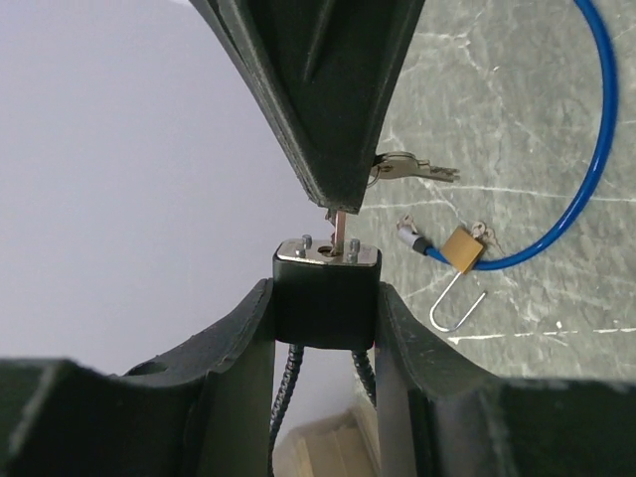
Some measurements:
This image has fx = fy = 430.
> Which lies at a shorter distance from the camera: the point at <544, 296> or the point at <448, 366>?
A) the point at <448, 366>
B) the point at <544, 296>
A
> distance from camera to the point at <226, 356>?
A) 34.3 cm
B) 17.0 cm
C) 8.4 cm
C
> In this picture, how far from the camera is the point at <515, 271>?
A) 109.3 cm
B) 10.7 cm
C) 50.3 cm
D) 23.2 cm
C
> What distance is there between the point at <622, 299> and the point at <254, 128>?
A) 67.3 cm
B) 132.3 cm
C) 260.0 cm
A
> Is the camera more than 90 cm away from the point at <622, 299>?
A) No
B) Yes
A
